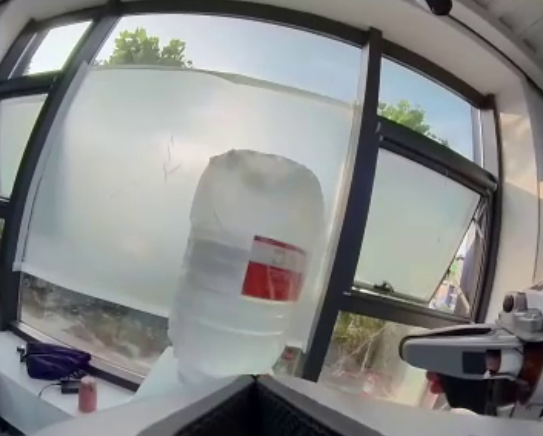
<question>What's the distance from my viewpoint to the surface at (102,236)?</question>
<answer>Approx. 967 millimetres.</answer>
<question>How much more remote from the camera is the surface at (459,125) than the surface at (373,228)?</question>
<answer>Approx. 229 millimetres.</answer>
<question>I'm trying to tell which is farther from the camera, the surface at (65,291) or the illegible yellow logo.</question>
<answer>Can't see any illegible yellow logo.</answer>
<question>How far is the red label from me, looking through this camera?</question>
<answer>Approx. 377 millimetres.</answer>
